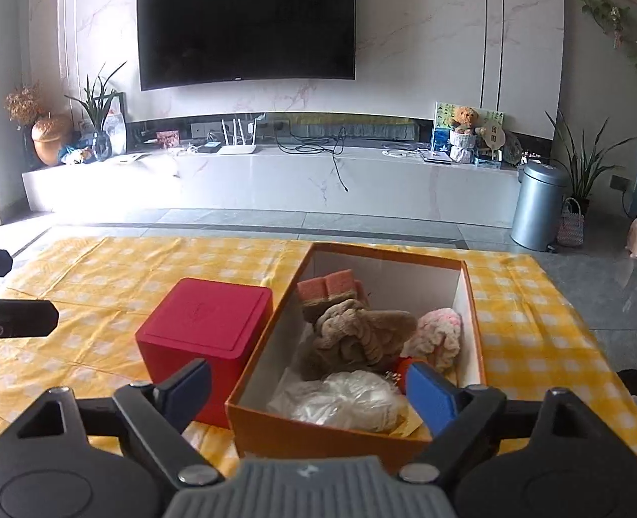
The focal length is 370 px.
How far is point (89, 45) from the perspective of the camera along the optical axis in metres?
1.765

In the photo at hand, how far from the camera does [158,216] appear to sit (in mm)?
1917

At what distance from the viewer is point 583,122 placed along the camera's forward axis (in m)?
1.712

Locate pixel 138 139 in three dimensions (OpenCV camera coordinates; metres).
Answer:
(-1.112, -0.755, 2.078)

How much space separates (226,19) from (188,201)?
101.1 cm

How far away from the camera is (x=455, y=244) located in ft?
5.456

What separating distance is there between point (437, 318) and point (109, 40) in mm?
2392

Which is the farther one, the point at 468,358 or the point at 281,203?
the point at 281,203

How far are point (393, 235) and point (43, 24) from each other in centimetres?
269.4

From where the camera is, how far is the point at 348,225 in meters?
1.809

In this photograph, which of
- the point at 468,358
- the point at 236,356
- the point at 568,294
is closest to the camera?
the point at 236,356

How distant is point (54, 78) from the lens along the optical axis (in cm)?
187.0

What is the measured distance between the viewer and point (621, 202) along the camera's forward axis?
1.889 metres

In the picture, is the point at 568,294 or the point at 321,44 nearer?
the point at 568,294

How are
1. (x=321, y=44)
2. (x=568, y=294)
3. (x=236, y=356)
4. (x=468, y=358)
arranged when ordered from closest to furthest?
(x=236, y=356) < (x=468, y=358) < (x=568, y=294) < (x=321, y=44)

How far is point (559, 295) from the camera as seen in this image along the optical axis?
0.593m

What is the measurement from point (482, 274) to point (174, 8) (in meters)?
1.954

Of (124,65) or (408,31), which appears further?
(124,65)

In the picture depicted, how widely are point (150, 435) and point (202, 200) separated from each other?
79.01 inches

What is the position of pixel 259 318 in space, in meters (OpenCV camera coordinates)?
(-0.058, 0.059, 0.364)

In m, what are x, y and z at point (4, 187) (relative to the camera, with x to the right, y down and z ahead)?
(-2.180, -0.535, 1.908)

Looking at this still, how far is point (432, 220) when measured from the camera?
6.154ft

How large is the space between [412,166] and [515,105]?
2.435 feet
